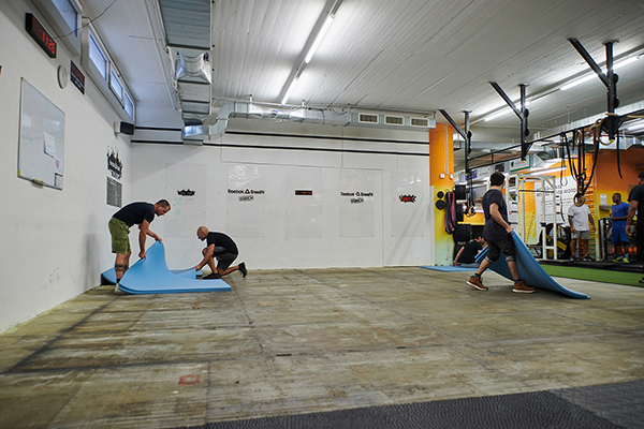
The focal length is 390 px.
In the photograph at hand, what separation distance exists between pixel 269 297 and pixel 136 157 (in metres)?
5.21

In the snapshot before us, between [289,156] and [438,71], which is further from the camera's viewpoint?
[289,156]

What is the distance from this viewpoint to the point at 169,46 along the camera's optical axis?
454 centimetres

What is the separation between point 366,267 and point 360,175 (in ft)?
7.37

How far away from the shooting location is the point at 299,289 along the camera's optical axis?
5500 mm

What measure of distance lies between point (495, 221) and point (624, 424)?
3.65 meters

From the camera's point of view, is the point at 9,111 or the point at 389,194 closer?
the point at 9,111

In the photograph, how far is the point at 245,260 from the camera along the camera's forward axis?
8.52m

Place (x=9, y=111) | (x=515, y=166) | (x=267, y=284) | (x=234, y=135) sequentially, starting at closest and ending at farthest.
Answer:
(x=9, y=111)
(x=267, y=284)
(x=234, y=135)
(x=515, y=166)

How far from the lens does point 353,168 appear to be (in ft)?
30.8

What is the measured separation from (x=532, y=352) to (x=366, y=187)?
7.13 m

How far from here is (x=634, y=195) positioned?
5590mm

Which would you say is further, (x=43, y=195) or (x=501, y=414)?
(x=43, y=195)

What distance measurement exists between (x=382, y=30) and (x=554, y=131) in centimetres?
617

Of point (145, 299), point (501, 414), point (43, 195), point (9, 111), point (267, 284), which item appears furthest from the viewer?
point (267, 284)

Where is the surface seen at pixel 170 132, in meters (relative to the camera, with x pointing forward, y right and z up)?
(8.30, -3.27, 1.77)

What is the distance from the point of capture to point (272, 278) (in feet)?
22.7

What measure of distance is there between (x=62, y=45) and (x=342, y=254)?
6.65 m

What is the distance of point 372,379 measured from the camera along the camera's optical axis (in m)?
2.04

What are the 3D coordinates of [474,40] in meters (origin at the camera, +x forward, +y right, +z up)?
(5.68, 2.25, 2.57)

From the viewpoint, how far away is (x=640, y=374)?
2.09m

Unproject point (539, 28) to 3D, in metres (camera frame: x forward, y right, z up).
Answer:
(5.35, 3.02, 2.59)

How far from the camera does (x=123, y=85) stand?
6.70 metres
